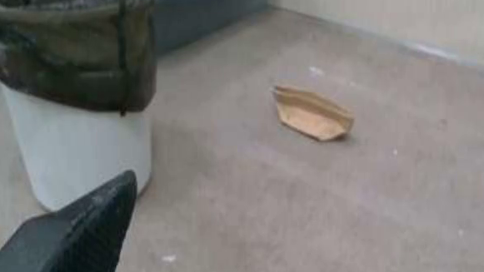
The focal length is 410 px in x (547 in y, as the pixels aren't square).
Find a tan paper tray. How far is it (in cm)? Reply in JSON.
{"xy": [311, 114], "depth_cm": 93.5}
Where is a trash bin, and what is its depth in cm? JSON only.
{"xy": [71, 80], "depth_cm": 53.3}
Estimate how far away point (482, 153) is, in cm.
91.0
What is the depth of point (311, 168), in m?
0.799
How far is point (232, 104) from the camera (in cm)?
97.2
